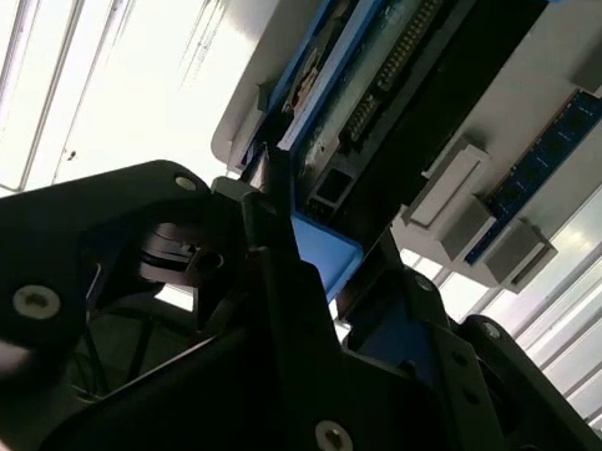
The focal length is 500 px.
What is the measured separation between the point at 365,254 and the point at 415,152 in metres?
0.03

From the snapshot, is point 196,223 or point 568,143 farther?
point 568,143

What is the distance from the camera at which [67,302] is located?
0.219ft

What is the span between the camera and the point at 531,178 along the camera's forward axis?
10.50 inches

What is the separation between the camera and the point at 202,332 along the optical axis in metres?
0.10

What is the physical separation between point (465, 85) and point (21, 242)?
0.09 m

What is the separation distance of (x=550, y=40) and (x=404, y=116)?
0.18 meters

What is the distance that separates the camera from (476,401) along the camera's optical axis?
8.6 cm

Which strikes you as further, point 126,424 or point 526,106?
point 526,106

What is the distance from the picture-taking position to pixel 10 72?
25.1 cm

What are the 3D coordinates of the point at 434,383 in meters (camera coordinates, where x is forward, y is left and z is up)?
(0.087, -0.023, -0.028)

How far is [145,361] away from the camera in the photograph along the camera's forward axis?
1.40m

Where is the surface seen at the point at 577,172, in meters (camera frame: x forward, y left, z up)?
(0.289, -0.159, 0.031)

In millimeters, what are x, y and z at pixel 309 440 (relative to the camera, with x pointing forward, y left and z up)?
(61, -1, -27)

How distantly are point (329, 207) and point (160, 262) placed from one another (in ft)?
0.14

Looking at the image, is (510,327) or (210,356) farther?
(510,327)

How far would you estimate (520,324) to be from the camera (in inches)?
13.95

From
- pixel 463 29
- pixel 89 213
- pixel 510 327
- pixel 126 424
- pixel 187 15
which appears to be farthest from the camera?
pixel 510 327

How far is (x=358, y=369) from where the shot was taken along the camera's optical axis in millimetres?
88

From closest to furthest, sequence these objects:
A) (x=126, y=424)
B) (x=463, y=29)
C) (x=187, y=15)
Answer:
1. (x=126, y=424)
2. (x=463, y=29)
3. (x=187, y=15)

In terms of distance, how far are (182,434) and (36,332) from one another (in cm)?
2.3

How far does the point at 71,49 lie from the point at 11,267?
218 millimetres

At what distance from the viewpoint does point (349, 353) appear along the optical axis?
9.1 centimetres
